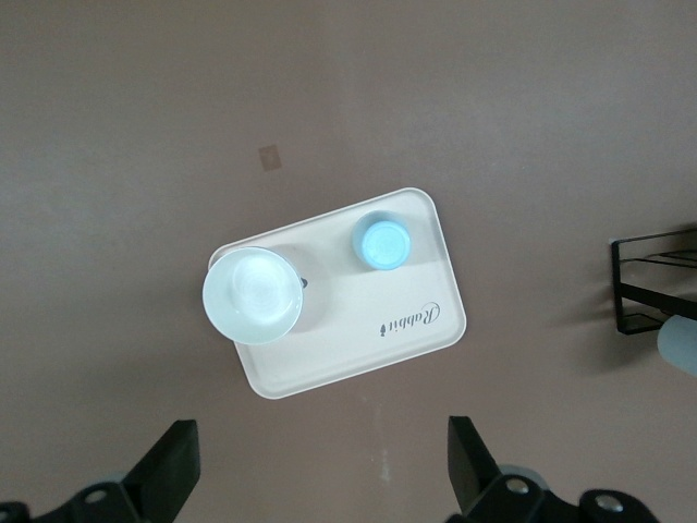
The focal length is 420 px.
Query: Is the pointing axis of your fingers within 3.5 cm of the light blue cup at (x=381, y=239)?
Result: nope
Query: Could you work out how far sideways the hand must move to line up with the tray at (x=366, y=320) (cm)? Round it.
Result: right: 3 cm
Query: please estimate depth for the light blue cup at (x=381, y=239)
(in cm) Round it.
Result: ~47 cm
Query: Robot, how far forward along the tool axis is the tray from your fingertips (cm)? Round it.
Result: ~41 cm
